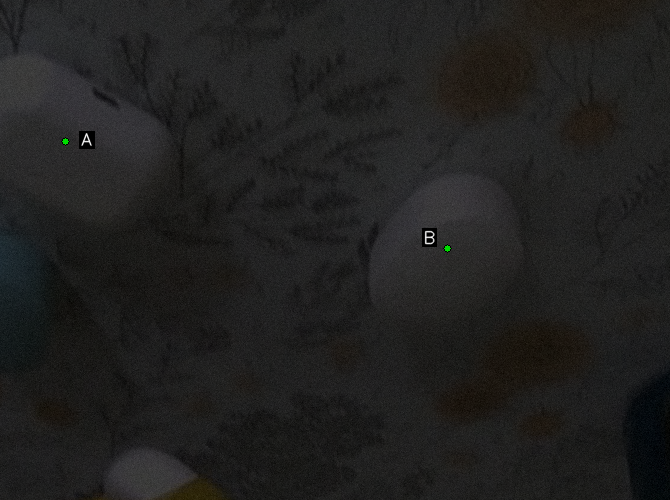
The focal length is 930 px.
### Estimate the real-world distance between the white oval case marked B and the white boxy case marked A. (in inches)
4.7 inches

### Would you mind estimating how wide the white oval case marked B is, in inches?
2.4 inches

